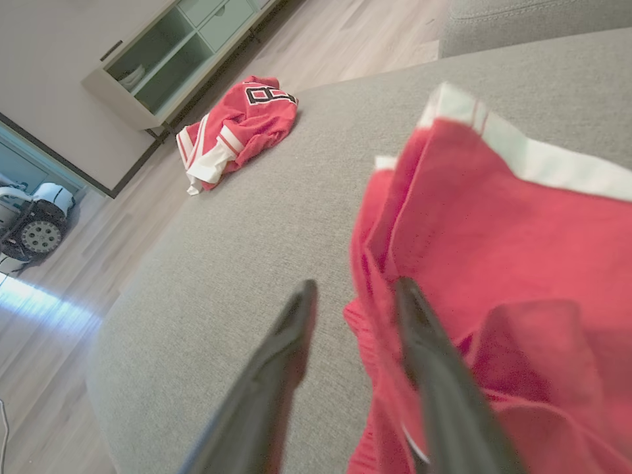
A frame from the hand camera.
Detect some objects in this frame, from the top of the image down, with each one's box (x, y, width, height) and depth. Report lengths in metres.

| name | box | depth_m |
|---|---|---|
| white cabinet | [82, 0, 196, 130] | 1.723 |
| red garment | [176, 76, 122, 118] | 0.403 |

